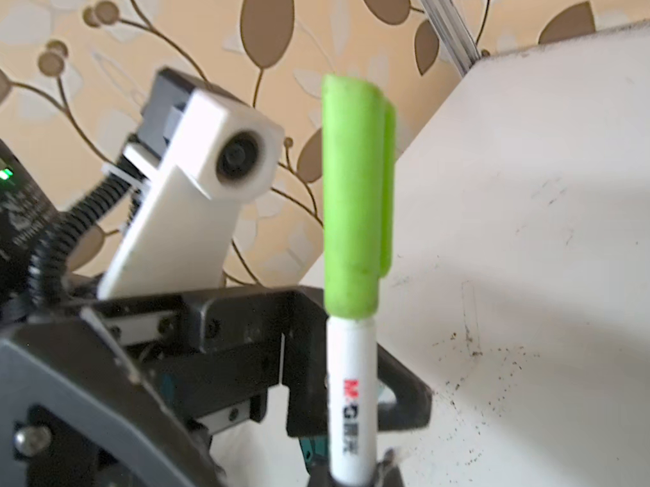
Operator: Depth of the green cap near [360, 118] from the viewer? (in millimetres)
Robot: 74 millimetres.
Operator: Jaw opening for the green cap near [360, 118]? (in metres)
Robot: 0.013 metres.
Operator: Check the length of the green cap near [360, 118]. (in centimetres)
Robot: 4.0 centimetres.
